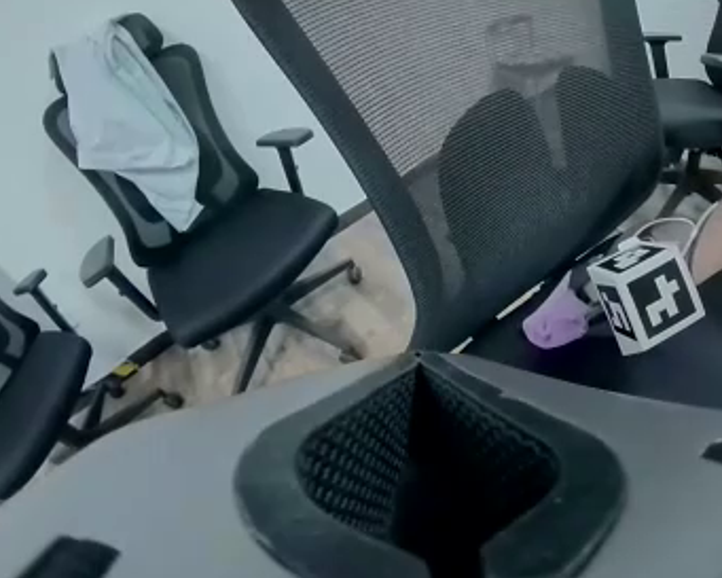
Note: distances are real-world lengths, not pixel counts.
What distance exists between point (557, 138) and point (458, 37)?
16.0 centimetres

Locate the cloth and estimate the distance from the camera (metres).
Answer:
[555,320], 0.365 metres

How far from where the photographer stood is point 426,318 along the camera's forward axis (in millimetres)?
310

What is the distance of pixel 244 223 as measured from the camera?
3.087 ft

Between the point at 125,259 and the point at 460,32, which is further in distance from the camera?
the point at 125,259

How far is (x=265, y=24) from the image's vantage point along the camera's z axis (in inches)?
7.14

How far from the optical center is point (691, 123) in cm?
52.5

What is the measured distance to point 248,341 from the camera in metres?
1.04

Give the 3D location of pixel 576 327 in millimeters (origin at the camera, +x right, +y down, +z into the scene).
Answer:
(260, 60, 349)

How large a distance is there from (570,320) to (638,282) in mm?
165

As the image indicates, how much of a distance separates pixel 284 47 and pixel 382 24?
0.09 meters

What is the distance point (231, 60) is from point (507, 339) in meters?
1.17

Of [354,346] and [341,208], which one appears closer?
[354,346]

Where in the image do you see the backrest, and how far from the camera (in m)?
[439,87], 0.235 m

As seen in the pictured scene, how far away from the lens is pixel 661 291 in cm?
19.1

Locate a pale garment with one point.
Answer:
(130, 123)

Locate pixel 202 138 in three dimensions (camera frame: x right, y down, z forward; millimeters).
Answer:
(-511, -436, 888)

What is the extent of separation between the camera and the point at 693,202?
2.535 feet

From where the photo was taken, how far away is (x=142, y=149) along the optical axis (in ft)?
2.56

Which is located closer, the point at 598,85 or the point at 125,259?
the point at 598,85
